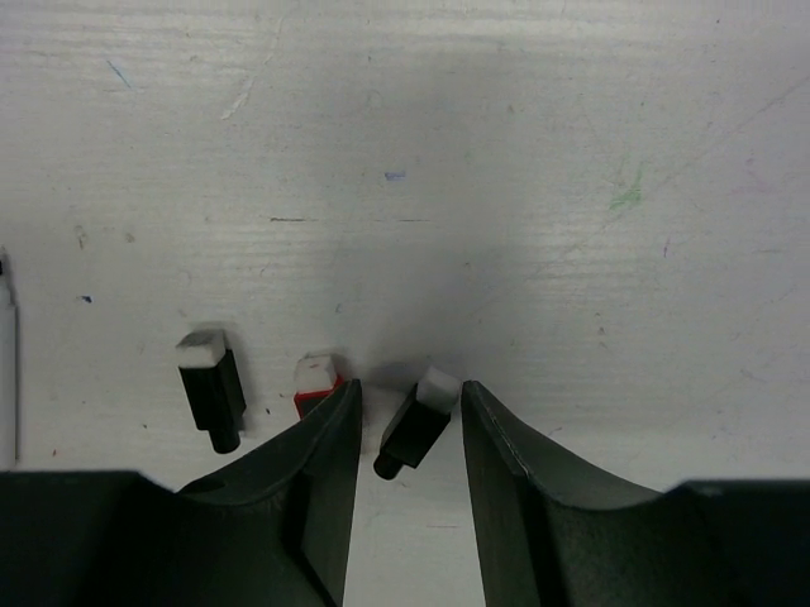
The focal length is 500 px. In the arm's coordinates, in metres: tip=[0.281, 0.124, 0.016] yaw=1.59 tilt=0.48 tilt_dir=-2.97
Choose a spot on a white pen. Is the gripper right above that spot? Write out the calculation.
White pen: at (6, 300)
Where the gripper would land: (411, 362)
Offset right in the image: about -0.127 m
Offset up in the image: about 0.018 m
Image right, in the arm's axes = (cos(yaw), sin(yaw)) = (cos(1.59), sin(1.59)) = (-0.019, 1.000)
Image up, in the arm's axes = (-sin(yaw), cos(yaw)) = (-1.000, -0.019)
Move = offset right * image right + offset up * image up = -0.127 * (-0.019, 1.000) + 0.018 * (-1.000, -0.019) = (-0.016, -0.127) m
Target = tip + move = (0.281, 0.124) + (-0.016, -0.127) = (0.265, -0.003) m
Distance to move = sqrt((-0.016)^2 + (-0.127)^2) = 0.128 m
Lined up (within 0.02 m)? 0.128 >= 0.02, so no
